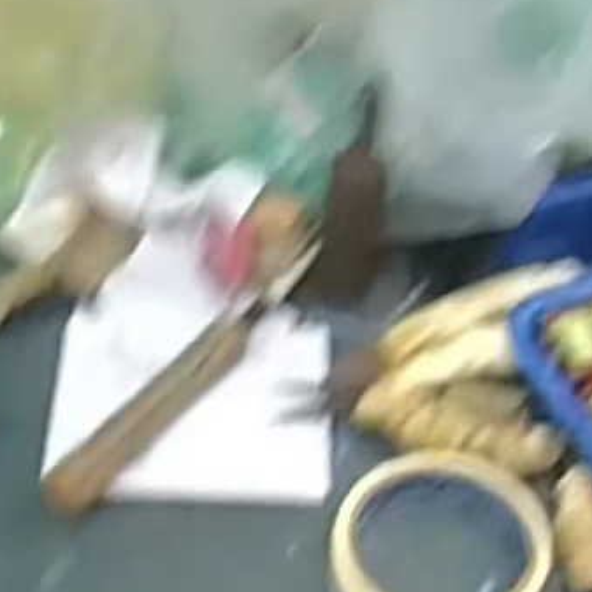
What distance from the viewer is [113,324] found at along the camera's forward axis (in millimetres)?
626

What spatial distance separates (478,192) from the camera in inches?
22.95

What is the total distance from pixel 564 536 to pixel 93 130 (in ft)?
1.03

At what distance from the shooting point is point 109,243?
2.124 ft

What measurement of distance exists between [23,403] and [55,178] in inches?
4.89

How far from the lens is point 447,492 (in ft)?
1.91

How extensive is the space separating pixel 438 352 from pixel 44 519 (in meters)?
0.21

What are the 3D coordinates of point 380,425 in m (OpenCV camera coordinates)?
(0.040, 0.062, 0.595)

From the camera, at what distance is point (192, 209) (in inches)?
24.78

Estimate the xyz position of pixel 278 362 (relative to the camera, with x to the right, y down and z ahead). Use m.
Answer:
(-0.009, 0.033, 0.621)

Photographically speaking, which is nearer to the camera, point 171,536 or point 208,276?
point 171,536

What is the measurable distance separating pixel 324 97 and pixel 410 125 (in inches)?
1.81

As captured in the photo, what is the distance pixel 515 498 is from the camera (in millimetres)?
564

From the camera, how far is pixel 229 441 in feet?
1.93

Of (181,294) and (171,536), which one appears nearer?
(171,536)

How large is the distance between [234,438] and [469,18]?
0.22 m

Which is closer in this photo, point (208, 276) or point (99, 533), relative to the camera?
point (99, 533)

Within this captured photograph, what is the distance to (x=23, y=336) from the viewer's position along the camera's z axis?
62.8 centimetres

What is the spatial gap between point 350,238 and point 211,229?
0.07m

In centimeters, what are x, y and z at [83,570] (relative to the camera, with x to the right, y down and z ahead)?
(-9.3, 11.9, 55.1)

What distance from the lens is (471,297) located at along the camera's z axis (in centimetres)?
65.8
